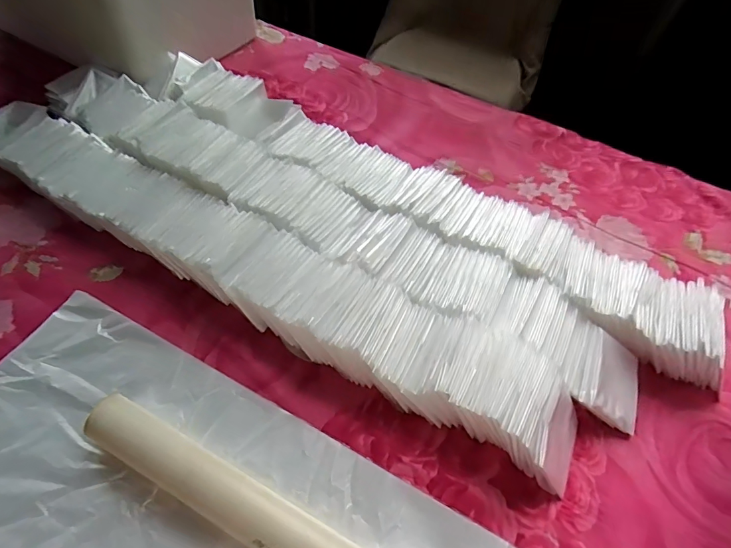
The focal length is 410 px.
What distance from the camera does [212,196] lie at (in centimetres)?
46.1

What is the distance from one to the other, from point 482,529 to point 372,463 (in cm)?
10.1

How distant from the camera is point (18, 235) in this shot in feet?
1.51

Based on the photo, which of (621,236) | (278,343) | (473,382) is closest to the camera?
(473,382)

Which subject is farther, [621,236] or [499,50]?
[499,50]

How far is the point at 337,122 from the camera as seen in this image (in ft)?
2.05

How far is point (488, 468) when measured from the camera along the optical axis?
37.5 cm

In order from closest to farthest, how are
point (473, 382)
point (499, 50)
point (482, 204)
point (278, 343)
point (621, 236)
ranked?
point (473, 382) < point (278, 343) < point (482, 204) < point (621, 236) < point (499, 50)

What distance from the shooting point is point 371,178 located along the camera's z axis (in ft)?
1.69

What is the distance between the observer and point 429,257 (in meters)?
0.45

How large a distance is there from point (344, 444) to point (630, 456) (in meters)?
0.27

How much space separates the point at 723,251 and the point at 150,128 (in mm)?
743

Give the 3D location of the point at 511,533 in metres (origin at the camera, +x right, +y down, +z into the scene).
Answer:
(0.121, 0.216, 0.348)

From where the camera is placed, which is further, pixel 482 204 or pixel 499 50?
pixel 499 50

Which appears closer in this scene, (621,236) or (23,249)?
(23,249)

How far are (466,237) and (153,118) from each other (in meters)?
0.42

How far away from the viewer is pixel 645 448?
400 millimetres

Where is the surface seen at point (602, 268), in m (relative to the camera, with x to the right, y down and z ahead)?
(0.256, -0.006, 0.456)

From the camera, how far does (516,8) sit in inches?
42.49

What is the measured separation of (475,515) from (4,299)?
1.636ft

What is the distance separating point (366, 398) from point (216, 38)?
59.2cm

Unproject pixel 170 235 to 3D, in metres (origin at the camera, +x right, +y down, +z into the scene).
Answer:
(-0.207, -0.041, 0.430)

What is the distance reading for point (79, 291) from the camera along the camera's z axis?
417 mm
